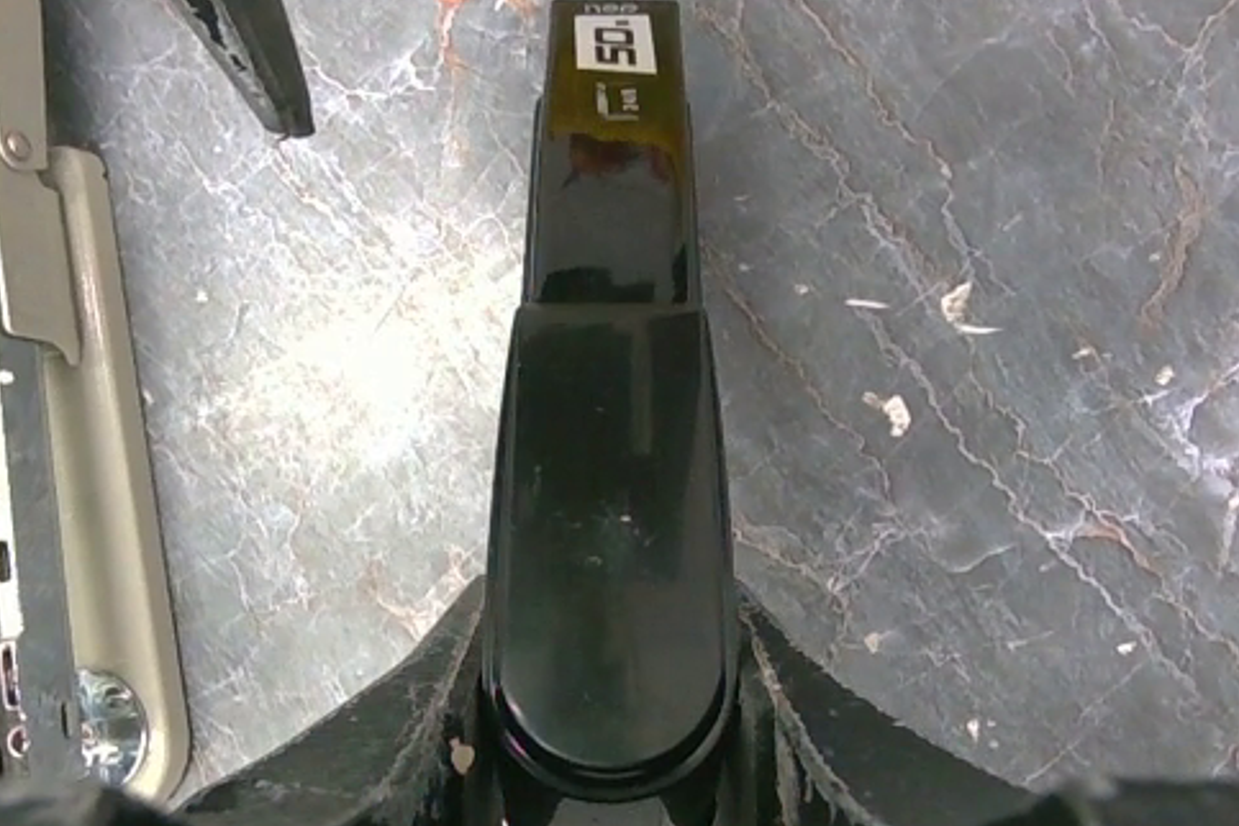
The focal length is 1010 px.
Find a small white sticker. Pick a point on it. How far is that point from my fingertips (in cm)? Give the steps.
Where the fingertips would meet: at (608, 604), depth ~ 14.9 cm
Small white sticker: at (614, 42), depth ~ 17.0 cm
Ahead = object depth - fingertip depth = 17.0 - 14.9 = 2.1 cm
Right of the fingertips ~ 0.1 cm
Down from the fingertips ~ -9.3 cm
Straight-line distance = sqrt(ahead**2 + right**2 + down**2) = sqrt(2.1**2 + 0.1**2 + (-9.3)**2) = 9.5 cm
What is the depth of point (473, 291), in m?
0.217
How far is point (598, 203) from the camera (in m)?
0.148
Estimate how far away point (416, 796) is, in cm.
8.1
